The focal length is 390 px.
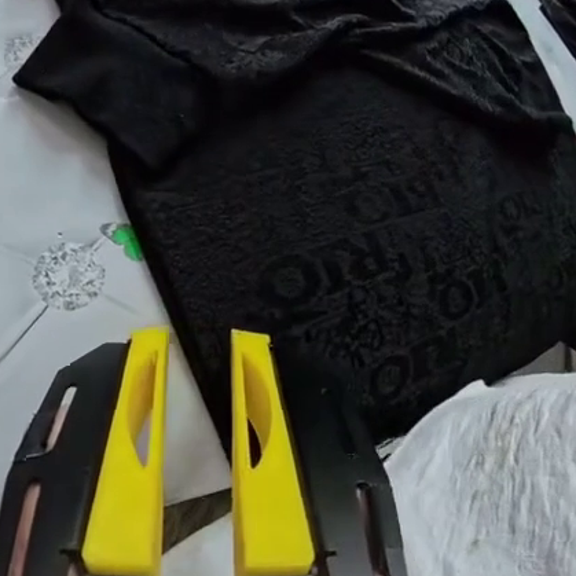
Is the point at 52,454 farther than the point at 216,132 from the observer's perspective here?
No

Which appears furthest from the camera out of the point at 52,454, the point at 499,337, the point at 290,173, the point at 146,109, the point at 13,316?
the point at 499,337

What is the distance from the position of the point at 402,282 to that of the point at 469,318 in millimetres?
72

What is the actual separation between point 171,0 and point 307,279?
7.87 inches

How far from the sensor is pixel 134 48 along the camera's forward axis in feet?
0.618

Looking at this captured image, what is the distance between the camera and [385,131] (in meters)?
0.281

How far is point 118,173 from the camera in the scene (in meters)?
0.191

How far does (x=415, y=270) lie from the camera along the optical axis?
0.861 feet

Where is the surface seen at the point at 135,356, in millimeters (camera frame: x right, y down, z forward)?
(-41, 18, 98)

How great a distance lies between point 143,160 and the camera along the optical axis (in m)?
0.190

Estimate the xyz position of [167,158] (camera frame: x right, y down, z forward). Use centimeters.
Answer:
(-6.3, -7.1, 19.7)

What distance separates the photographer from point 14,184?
16.5 cm

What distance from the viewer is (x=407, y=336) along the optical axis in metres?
0.250

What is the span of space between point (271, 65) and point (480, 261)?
0.212 metres

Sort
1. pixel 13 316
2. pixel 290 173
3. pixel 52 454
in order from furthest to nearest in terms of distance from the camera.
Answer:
pixel 290 173, pixel 13 316, pixel 52 454

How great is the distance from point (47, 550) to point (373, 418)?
21.5cm

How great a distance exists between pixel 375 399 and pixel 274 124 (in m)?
0.182

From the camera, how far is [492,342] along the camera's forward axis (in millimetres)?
290

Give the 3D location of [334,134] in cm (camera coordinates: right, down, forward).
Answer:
(3.4, -10.5, 25.8)

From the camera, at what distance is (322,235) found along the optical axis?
0.235m

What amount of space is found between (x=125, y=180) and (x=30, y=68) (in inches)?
3.64

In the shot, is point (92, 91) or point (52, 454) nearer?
point (52, 454)

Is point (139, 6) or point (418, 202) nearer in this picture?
point (139, 6)
